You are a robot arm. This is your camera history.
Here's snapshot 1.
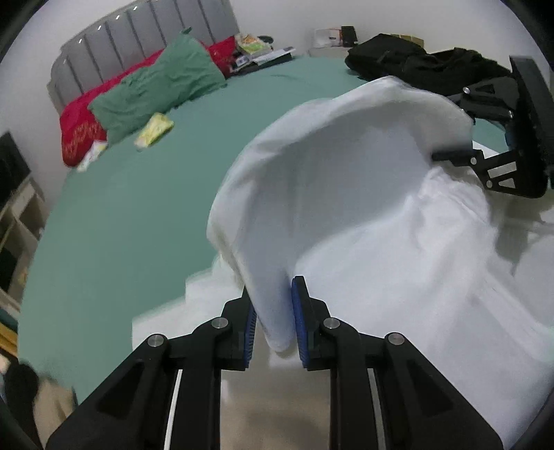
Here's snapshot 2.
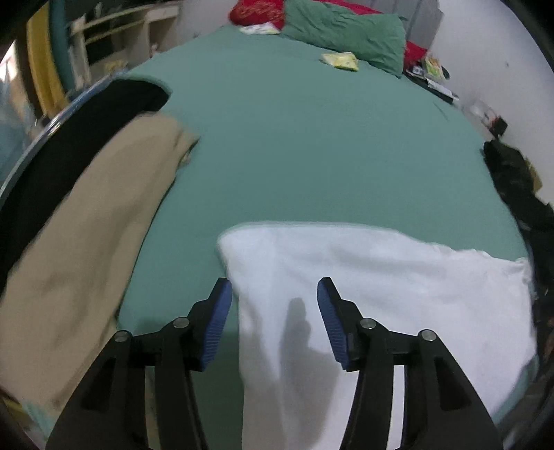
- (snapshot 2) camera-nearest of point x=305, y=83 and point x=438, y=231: Point x=438, y=231.
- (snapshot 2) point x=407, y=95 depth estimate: 54.1 centimetres.
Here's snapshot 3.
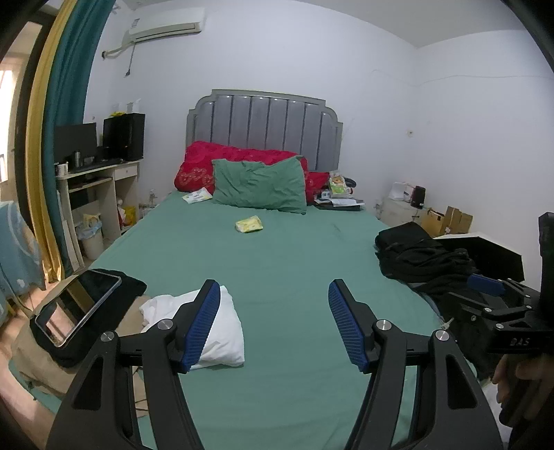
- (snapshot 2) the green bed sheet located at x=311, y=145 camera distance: 25.5 centimetres.
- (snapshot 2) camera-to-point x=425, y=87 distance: 75.0 centimetres.
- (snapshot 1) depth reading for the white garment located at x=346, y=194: 14.3 centimetres.
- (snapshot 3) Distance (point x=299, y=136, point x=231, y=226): 124.9 centimetres.
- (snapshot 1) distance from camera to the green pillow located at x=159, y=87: 65.0 centimetres.
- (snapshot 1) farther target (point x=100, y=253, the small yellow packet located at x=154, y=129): The small yellow packet located at x=154, y=129.
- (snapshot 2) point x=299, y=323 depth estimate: 13.6 centimetres.
